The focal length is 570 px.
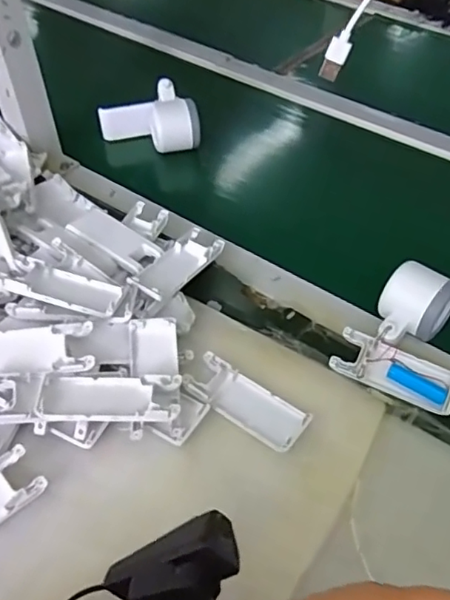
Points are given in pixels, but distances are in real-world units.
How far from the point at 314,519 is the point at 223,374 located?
13.5 cm

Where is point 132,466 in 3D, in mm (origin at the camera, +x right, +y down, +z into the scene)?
(-70, 127, 426)

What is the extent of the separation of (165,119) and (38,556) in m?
0.511

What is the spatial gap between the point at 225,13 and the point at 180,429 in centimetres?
146.4

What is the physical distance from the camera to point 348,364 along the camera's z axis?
1.564 ft

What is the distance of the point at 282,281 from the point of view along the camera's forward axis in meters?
0.568

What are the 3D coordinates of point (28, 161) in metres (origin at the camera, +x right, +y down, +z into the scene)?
(-0.211, -0.147, 0.630)

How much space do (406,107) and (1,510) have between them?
814 millimetres

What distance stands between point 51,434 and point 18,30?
426 millimetres

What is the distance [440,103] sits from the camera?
88.7 cm

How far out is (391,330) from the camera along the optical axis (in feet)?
1.600

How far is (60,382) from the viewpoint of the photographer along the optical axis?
0.439 m

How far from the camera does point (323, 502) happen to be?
0.404m

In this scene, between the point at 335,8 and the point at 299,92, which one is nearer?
the point at 299,92

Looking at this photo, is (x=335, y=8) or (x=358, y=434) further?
(x=335, y=8)

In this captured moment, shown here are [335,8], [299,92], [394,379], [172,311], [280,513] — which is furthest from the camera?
[335,8]

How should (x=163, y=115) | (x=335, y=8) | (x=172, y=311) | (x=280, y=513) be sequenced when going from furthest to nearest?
(x=335, y=8) → (x=163, y=115) → (x=172, y=311) → (x=280, y=513)

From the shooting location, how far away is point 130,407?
429mm

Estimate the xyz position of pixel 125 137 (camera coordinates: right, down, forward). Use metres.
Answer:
(-0.127, -0.207, 0.750)

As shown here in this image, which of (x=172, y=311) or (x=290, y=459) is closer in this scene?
(x=290, y=459)

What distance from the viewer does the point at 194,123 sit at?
27.77 inches

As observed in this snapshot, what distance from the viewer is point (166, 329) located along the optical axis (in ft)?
1.566

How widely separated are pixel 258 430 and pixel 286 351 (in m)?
0.088
